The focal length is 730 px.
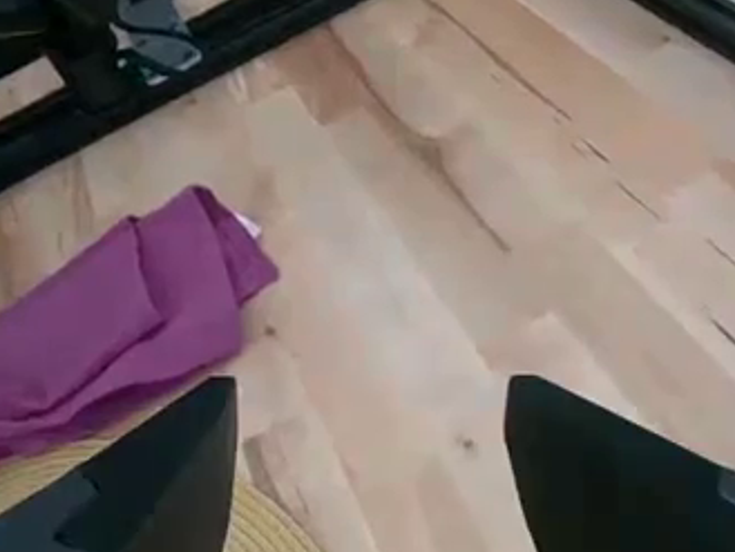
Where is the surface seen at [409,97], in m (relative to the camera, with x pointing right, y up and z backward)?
(0.029, 0.126, -0.515)

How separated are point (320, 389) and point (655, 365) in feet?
0.54

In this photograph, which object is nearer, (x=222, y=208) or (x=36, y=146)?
(x=222, y=208)

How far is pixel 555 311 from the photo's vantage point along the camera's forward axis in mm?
379

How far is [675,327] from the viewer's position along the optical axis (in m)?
0.36

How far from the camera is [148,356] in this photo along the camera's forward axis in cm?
41.0

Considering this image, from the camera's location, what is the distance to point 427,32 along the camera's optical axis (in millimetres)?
556

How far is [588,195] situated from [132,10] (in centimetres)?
45.6

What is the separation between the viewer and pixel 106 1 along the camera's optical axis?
21.50 inches

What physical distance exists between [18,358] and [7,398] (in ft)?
0.08

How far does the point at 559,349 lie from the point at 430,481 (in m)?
0.09

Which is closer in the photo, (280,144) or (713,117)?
(713,117)

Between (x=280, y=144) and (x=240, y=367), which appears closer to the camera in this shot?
(x=240, y=367)

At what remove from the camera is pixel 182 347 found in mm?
412

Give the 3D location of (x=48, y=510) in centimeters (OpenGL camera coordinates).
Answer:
(-2.8, -2.1, -6.1)

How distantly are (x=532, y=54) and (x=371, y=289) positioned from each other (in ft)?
0.70

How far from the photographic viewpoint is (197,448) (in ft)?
0.25

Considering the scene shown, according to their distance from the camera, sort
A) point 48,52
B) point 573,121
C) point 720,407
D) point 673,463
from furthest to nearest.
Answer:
point 48,52, point 573,121, point 720,407, point 673,463

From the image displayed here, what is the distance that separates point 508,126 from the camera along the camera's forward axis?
1.548ft

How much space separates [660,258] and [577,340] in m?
0.06

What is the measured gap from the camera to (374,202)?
1.511 ft

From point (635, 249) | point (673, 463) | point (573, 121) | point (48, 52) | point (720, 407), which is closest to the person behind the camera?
point (673, 463)

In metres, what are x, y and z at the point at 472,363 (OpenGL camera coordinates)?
(0.052, -0.044, -0.371)
